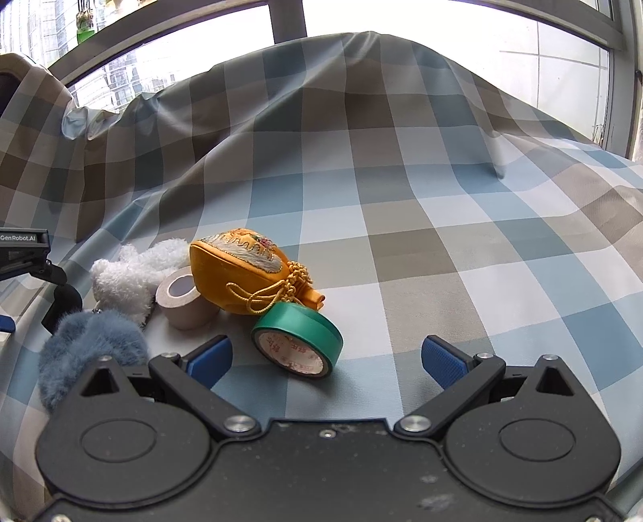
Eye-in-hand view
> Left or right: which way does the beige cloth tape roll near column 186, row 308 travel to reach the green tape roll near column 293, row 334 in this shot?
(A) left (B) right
B
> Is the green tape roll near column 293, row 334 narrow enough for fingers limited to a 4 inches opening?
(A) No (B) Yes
B
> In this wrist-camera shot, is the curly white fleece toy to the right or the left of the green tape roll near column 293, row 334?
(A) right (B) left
B
